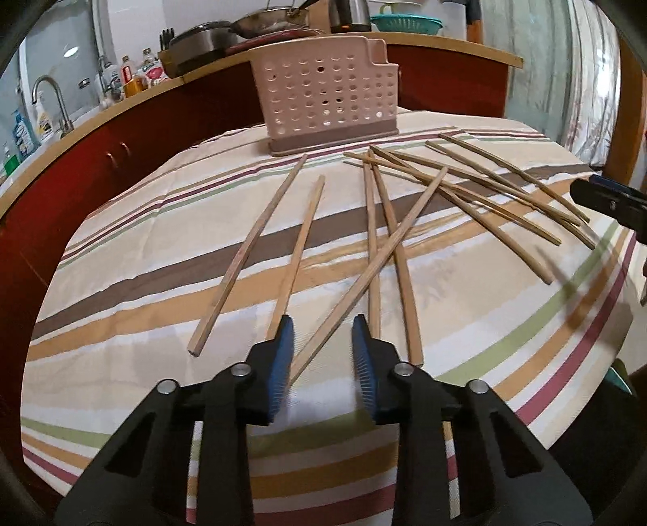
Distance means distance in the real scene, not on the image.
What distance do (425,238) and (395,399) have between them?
5.16 inches

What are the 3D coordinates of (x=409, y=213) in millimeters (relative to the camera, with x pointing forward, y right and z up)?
(186, 67, 38)

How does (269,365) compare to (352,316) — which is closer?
(269,365)

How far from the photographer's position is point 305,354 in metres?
0.123

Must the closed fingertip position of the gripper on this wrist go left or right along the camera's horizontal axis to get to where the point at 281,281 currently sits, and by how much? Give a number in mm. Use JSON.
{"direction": "left", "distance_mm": 28}

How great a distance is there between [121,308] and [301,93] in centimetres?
29.0

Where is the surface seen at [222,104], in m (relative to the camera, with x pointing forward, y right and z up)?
(0.720, -0.371, 0.570)

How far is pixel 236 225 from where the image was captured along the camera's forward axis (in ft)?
0.674

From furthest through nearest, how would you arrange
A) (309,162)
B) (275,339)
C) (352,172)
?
(309,162) > (352,172) > (275,339)

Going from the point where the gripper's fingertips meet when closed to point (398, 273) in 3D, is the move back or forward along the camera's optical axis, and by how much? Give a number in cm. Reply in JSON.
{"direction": "forward", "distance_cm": 2.2}

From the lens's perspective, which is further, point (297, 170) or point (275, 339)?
point (297, 170)

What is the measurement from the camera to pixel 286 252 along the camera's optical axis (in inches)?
6.96

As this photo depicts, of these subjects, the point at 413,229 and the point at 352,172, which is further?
the point at 352,172

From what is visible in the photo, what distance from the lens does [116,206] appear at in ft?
0.983

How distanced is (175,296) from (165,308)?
0.012 meters

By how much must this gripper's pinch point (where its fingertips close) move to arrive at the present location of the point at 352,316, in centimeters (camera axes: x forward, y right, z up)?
(0.7, 1.6, 0.4)

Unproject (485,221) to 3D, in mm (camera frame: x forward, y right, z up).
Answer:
(175, 135, 33)

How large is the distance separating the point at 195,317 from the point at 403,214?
17.3cm

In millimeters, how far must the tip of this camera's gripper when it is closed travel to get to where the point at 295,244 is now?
72

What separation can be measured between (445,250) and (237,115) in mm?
877

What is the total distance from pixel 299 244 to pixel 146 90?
84.5cm

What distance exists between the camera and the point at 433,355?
0.114 m

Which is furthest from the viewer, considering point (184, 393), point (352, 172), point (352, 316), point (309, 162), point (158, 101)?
point (158, 101)

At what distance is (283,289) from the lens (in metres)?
0.154

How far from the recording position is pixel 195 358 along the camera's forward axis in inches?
4.97

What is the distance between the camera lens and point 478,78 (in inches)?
18.20

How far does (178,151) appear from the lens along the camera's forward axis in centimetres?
73.3
